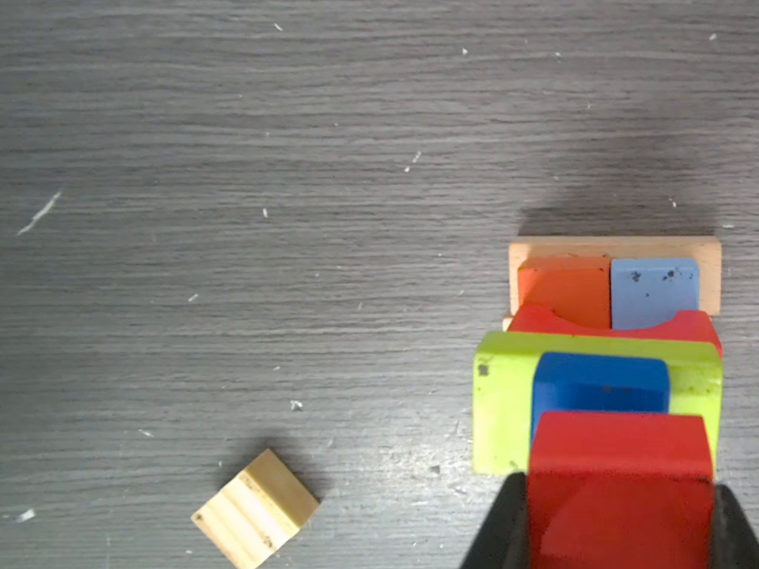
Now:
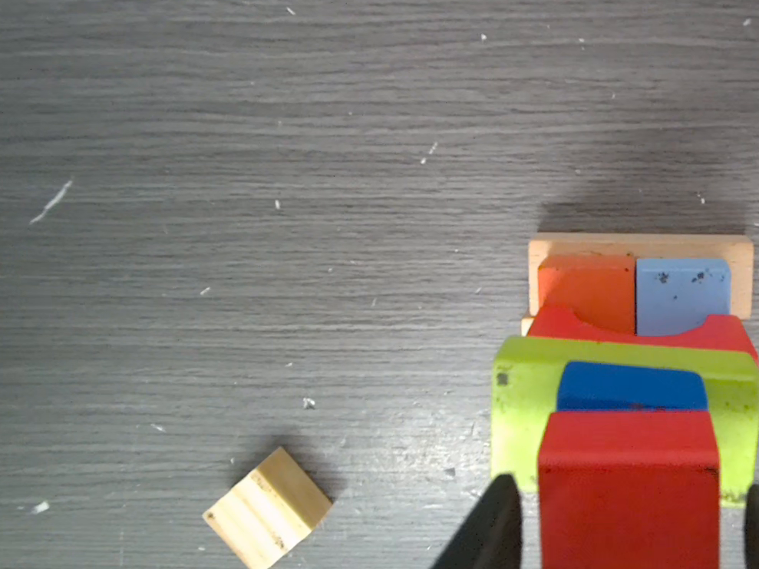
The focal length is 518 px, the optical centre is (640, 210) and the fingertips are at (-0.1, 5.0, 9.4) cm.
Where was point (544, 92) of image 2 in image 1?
[523, 103]
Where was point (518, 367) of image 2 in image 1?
[497, 359]
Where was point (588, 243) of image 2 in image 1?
[565, 246]
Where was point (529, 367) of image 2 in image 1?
[507, 358]
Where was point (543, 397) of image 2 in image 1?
[520, 387]
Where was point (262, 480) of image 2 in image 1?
[250, 481]
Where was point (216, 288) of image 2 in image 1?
[204, 294]
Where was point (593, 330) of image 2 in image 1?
[569, 325]
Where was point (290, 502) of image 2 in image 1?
[278, 503]
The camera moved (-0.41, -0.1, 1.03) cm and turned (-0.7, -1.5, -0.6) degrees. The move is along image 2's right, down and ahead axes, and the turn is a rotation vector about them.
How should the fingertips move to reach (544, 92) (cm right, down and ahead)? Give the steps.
In image 1: (523, 103)
Lens distortion: small
Corrected for the turn = (523, 103) rotated by (0.7, 1.5, 0.6) degrees = (538, 96)
Parallax in x = 538 - 544 = -6 px, too small to triangulate
Depth by eye ~ 17.7 cm
Right of the camera ~ -3.3 cm
Down from the camera ~ -3.8 cm
Offset = (right, down, depth) - fingertips = (-3.3, -3.8, 17.7) - (-0.1, 5.0, 9.4) = (-3.2, -8.8, 8.3) cm
Would closing now pinch that exact spot? no
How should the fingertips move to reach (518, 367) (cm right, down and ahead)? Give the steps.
In image 1: (497, 359)
Lens distortion: small
Corrected for the turn = (497, 359) rotated by (0.7, 1.5, 0.6) degrees = (510, 350)
Parallax in y = 350 - 367 = -17 px
Pixels from centre = 350 - 210 = 140 px
Depth = (focal length * move down - pixels from centre * move ahead) / parallax = (518 * (-0.1) - 140 * 1.03) / (-17) = (-51.8 - 144.2) / (-17) = -196 / (-17) = 11.5 cm
Right of the camera ~ -2.7 cm
Down from the camera ~ 3.2 cm
Offset = (right, down, depth) - fingertips = (-2.7, 3.2, 11.5) - (-0.1, 5.0, 9.4) = (-2.6, -1.8, 2.1) cm
Would closing now pinch that exact spot? no
